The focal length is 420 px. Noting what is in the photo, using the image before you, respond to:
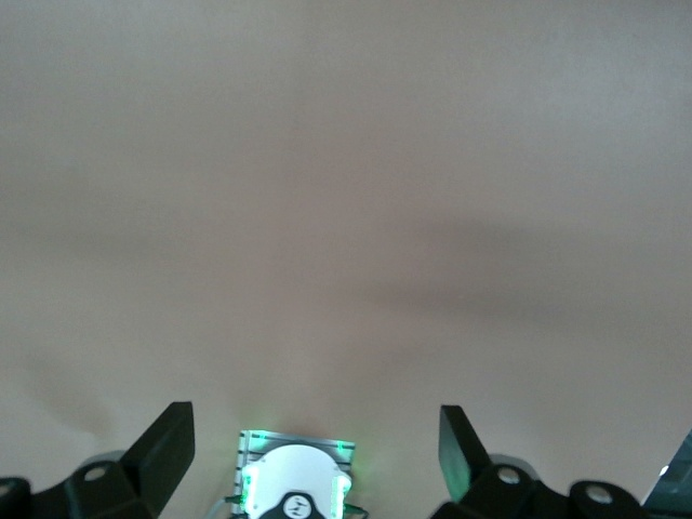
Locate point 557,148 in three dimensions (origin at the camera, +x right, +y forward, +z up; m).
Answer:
(0.274, 0.546, 0.148)

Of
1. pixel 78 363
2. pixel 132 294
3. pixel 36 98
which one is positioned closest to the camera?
pixel 36 98

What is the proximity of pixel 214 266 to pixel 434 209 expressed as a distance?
0.315 metres

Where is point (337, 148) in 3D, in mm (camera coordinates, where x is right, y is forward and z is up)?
(-14, 536, 144)

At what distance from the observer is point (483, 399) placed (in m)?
0.691

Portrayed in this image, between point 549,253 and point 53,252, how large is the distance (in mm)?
697

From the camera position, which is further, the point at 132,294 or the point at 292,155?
the point at 132,294

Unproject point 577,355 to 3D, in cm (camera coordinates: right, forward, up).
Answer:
(36.7, 66.6, -15.1)

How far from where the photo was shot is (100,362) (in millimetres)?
639

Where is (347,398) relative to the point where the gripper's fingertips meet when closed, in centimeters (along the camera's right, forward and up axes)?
(0.9, 51.7, -16.4)

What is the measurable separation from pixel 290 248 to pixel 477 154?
0.280 m

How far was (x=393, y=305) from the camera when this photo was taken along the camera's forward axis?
0.622m

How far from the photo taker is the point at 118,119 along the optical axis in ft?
1.684

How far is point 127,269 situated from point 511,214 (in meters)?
0.543

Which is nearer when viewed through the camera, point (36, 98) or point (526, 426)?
point (36, 98)

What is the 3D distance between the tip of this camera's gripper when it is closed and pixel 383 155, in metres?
0.429

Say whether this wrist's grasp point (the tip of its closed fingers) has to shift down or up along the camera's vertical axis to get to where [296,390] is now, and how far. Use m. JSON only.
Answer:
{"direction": "down", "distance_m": 0.149}

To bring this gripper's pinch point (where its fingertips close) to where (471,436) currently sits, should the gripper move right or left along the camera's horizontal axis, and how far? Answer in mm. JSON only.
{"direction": "right", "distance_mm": 47}

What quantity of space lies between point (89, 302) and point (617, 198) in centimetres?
76.2

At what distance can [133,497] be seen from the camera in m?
0.102

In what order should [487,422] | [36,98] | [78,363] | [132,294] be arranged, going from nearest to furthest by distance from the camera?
1. [36,98]
2. [132,294]
3. [78,363]
4. [487,422]

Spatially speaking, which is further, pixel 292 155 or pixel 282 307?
pixel 282 307

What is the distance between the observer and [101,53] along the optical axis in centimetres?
48.6

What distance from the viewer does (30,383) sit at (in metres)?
0.648

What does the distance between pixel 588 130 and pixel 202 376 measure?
0.656m

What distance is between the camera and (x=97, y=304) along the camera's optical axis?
0.603m

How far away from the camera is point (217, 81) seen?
0.502m
